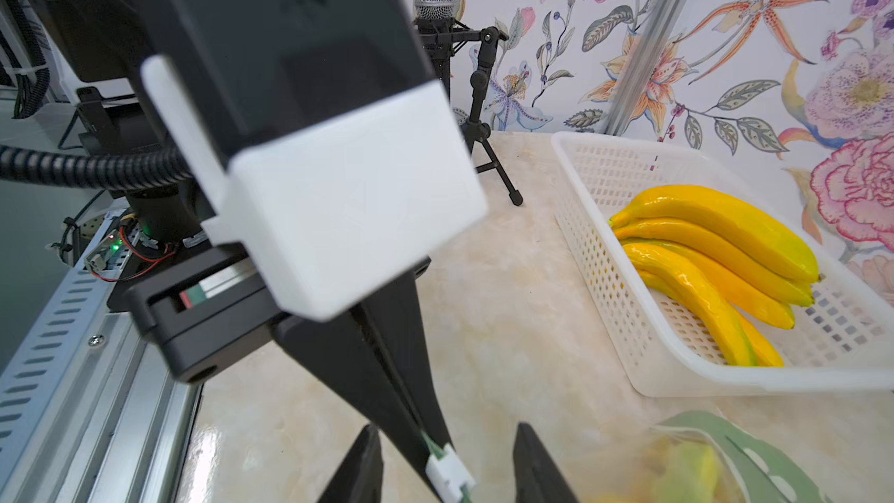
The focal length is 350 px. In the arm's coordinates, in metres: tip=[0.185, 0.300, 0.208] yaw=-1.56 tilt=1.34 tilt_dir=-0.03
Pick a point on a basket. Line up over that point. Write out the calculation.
Basket: pixel (778, 382)
Spot straight below the gripper: (443, 476)
Gap right in the image ≈ 0.253 m
Gap up in the image ≈ 0.099 m
Image right, in the arm's axes = (cos(yaw), sin(yaw)) = (cos(-1.56), sin(-1.56)) = (0.011, -1.000)
Image up, in the arm's axes = (-sin(yaw), cos(yaw)) = (1.000, 0.011)
Move = gap right · image right + gap up · image up = 0.253 · (0.011, -1.000) + 0.099 · (1.000, 0.011) = (0.102, -0.252) m
Goal = tip + move = (0.185, 0.300) + (0.102, -0.252) = (0.287, 0.048) m
Distance to move = √(0.102² + (-0.252)²) = 0.272 m
Lined up before moving (within 0.02 m)? 0.272 ≥ 0.02, so no
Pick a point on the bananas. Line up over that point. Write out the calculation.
Bananas: pixel (725, 224)
Spot straight below the gripper: (443, 476)
Gap right in the image ≈ 0.312 m
Gap up in the image ≈ 0.273 m
Image right, in the arm's axes = (cos(yaw), sin(yaw)) = (cos(-1.56), sin(-1.56)) = (0.011, -1.000)
Image up, in the arm's axes = (-sin(yaw), cos(yaw)) = (1.000, 0.011)
Move = gap right · image right + gap up · image up = 0.312 · (0.011, -1.000) + 0.273 · (1.000, 0.011) = (0.276, -0.309) m
Goal = tip + move = (0.185, 0.300) + (0.276, -0.309) = (0.461, -0.009) m
Distance to move = √(0.276² + (-0.309)²) = 0.414 m
Lined up before moving (within 0.02 m)? 0.414 ≥ 0.02, so no
